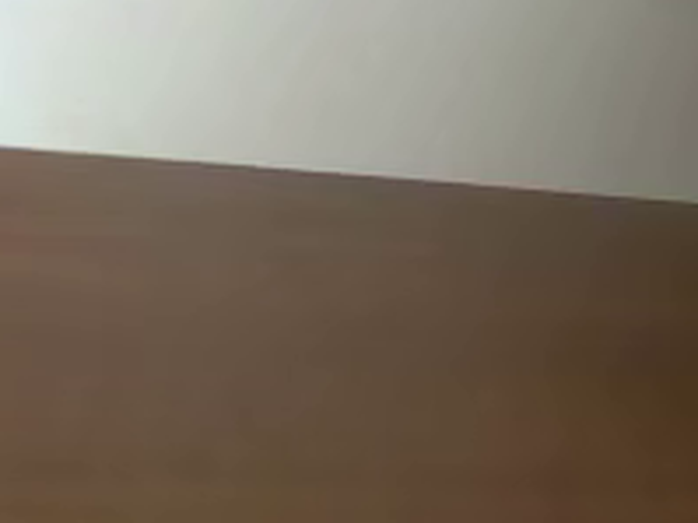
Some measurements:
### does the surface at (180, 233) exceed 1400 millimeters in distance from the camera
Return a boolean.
False

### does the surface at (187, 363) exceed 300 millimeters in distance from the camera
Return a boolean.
True

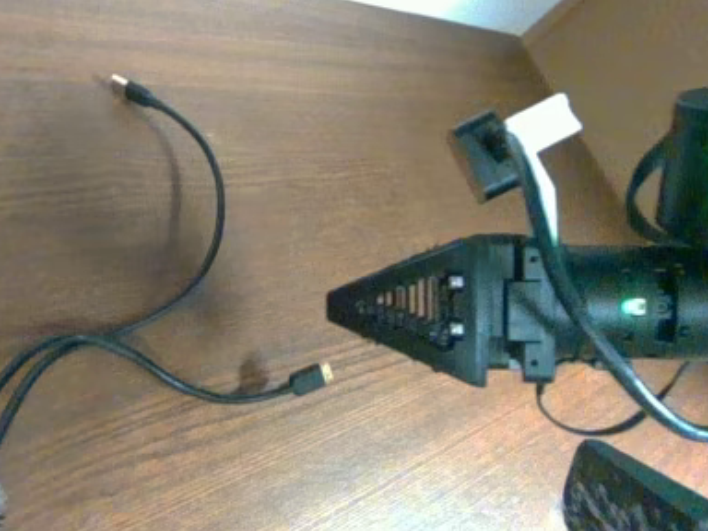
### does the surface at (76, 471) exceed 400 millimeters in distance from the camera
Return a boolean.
False

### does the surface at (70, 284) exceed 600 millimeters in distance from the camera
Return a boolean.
False

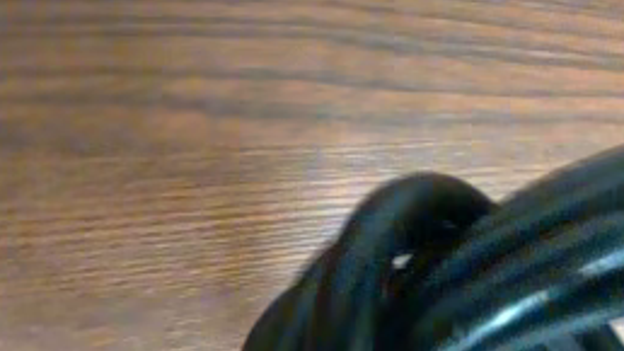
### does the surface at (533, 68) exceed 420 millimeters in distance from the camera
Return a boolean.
False

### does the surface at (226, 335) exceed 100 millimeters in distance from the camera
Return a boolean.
True

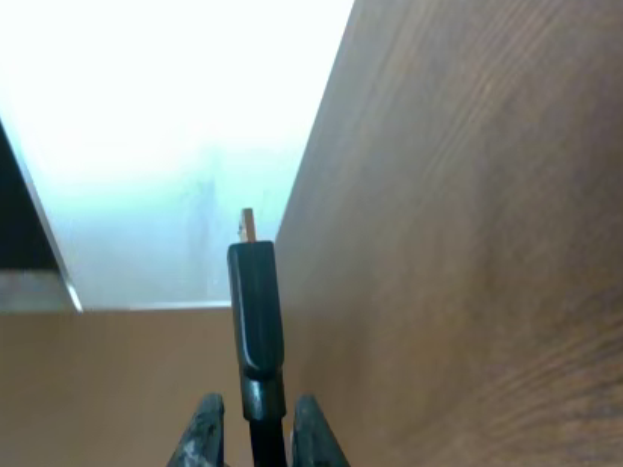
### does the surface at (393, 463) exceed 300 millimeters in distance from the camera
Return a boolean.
True

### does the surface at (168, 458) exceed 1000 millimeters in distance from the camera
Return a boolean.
False

